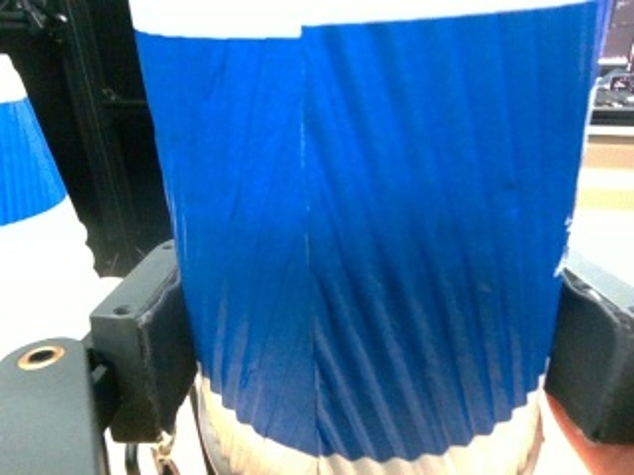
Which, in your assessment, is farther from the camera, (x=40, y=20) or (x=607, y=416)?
(x=40, y=20)

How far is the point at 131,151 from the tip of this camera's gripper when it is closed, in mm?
1430

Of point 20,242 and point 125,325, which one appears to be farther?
point 20,242

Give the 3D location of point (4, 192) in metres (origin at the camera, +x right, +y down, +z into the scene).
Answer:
(-0.136, -0.019, 0.189)

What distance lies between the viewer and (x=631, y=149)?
1300 millimetres

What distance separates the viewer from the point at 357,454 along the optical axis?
2.47 inches

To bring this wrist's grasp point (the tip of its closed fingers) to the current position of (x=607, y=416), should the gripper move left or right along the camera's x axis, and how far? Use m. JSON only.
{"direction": "right", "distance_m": 0.037}

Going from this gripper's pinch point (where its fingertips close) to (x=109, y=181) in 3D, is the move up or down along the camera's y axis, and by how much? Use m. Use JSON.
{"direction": "up", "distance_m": 0.182}

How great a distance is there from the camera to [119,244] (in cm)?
144.6

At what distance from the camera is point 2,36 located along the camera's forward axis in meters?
1.05

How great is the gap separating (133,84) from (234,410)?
4.616 feet

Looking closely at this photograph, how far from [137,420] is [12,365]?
22 millimetres

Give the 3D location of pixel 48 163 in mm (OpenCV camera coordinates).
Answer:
(-130, -36, 209)

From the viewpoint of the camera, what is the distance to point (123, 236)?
1.44 m

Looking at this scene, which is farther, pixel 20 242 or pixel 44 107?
pixel 44 107

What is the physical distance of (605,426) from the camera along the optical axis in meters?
0.07

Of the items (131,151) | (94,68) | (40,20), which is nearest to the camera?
(40,20)

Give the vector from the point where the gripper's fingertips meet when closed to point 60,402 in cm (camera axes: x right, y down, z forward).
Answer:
(-4.4, 1.5, -5.6)

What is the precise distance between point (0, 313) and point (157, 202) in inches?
51.71

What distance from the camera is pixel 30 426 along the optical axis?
5.2 cm

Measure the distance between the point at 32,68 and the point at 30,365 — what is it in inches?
53.22

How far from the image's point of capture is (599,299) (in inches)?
2.76

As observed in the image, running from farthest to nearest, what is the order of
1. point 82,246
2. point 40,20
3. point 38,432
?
point 40,20 > point 82,246 > point 38,432

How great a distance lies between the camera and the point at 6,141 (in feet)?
0.62

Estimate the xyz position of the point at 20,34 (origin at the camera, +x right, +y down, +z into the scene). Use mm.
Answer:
(-743, -510, 1084)

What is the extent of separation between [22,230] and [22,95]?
0.06m

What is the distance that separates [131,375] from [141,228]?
5.093 ft
